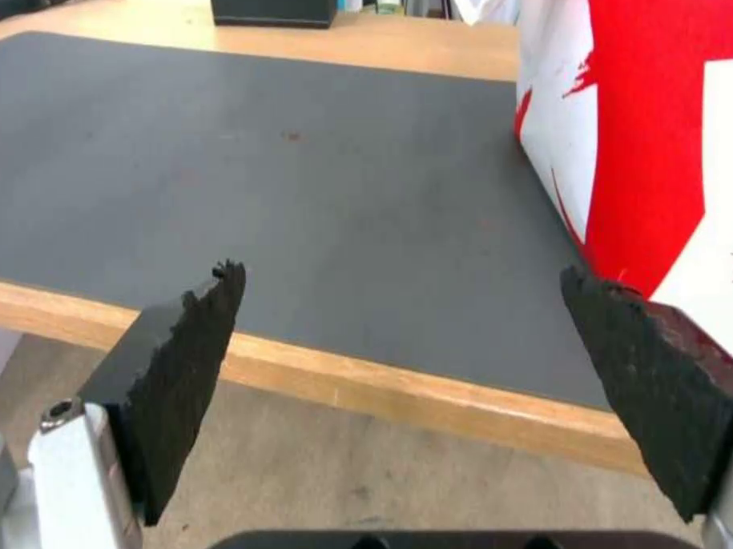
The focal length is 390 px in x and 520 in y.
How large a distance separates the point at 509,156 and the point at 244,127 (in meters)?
0.274

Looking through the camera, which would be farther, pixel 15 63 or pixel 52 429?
pixel 15 63

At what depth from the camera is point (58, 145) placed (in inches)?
15.35

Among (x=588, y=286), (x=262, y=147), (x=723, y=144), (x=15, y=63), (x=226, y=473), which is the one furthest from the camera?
(x=226, y=473)

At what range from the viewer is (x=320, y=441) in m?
1.085

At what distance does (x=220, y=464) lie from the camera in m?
1.027

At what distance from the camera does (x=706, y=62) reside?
16.4 cm

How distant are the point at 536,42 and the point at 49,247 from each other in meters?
0.373

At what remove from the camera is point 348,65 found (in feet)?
1.782

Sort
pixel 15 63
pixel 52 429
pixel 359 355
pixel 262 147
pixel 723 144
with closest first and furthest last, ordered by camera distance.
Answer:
1. pixel 52 429
2. pixel 723 144
3. pixel 359 355
4. pixel 262 147
5. pixel 15 63

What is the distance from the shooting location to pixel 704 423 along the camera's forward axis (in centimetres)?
7.7

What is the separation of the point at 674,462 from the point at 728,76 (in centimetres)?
14.4

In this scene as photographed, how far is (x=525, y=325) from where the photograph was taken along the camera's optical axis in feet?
0.805

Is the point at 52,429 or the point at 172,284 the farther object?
the point at 172,284

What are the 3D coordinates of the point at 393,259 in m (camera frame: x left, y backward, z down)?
(-0.019, -0.284, -0.008)

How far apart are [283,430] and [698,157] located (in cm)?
106.5

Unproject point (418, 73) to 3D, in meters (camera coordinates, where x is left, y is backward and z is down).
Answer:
(-0.070, -0.528, -0.205)

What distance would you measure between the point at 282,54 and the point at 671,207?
1.713 feet

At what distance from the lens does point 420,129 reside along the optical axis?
16.55 inches

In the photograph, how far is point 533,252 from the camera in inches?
11.43

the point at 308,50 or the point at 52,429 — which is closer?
the point at 52,429

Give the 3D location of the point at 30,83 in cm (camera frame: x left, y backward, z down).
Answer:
(41.5, -48.8, -17.7)

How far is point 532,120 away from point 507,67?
28.2cm
